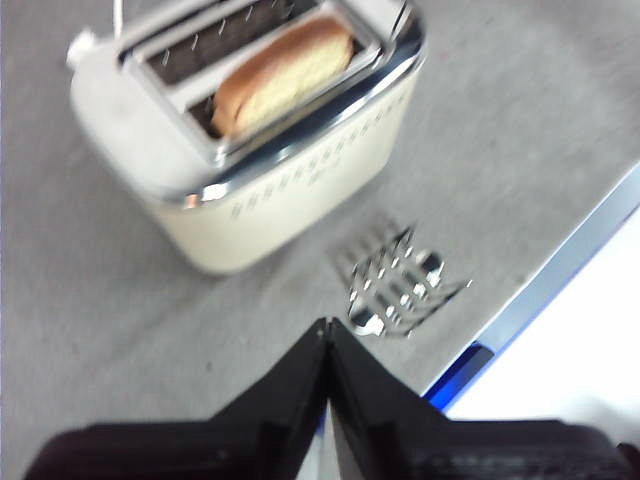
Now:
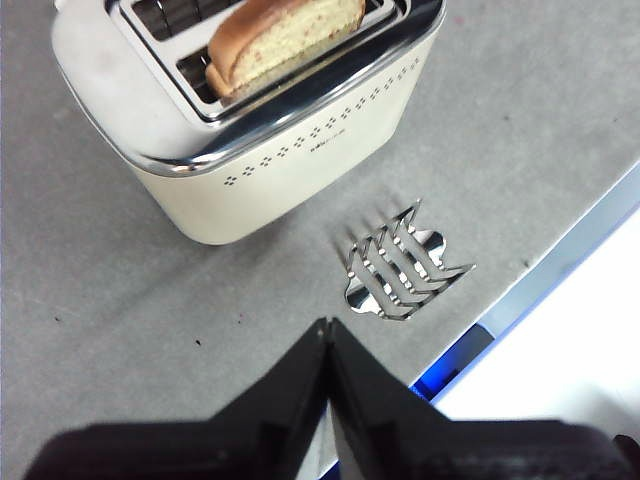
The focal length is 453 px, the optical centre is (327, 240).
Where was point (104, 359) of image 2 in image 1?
[119, 386]
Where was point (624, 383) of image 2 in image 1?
[623, 392]
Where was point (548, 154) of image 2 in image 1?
[535, 175]
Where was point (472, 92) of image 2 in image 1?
[460, 120]
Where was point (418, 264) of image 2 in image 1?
[417, 283]
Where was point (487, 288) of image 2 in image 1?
[484, 305]
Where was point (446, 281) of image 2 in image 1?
[445, 298]
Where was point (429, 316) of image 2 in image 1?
[430, 333]
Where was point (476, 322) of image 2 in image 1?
[476, 339]
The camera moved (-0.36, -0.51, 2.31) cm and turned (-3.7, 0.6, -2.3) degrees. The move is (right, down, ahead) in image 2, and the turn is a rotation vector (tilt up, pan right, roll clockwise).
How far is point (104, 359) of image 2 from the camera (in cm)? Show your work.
Same point in image 1: (119, 386)
Lens distortion: small
Without the rotation = (119, 386) rotated by (3.7, -0.6, 2.3) degrees = (112, 347)
Disparity in y = 347 - 359 = -12 px
Pixels from centre = 347 - 240 = 107 px
Depth = (focal length · move down - pixels from centre · move ahead) / disparity = (453 · (-0.51) - 107 · 2.31) / (-12) = (-231.03 - 247.17) / (-12) = -478.2 / (-12) = 39.9 cm
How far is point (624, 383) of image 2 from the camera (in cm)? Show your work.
Same point in image 1: (623, 392)
Lens distortion: small
Without the rotation = (623, 392) rotated by (3.7, -0.6, 2.3) degrees = (605, 370)
Disparity in x = 605 - 624 = -19 px
Pixels from centre = 605 - 327 = 278 px
Depth = (focal length · move right - pixels from centre · move ahead) / disparity = (453 · (-0.36) - 278 · 2.31) / (-19) = (-163.08 - 642.18) / (-19) = -805.26 / (-19) = 42.4 cm
